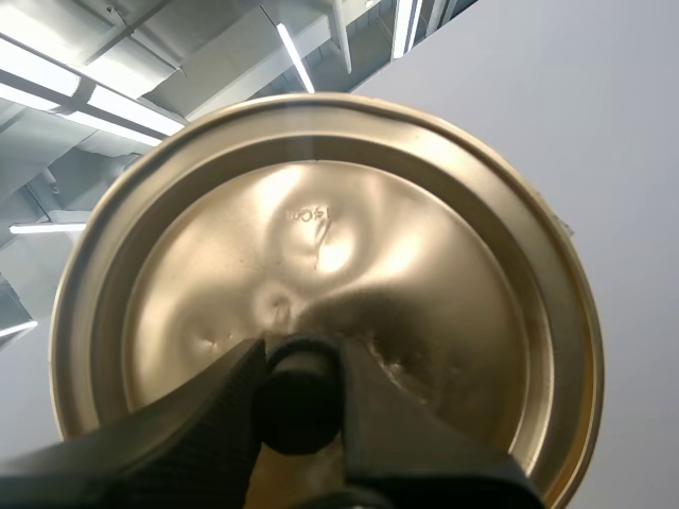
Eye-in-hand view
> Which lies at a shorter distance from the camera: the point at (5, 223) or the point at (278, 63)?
The point at (5, 223).
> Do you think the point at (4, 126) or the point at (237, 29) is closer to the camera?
The point at (4, 126).
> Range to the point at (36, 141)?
7.6 feet.
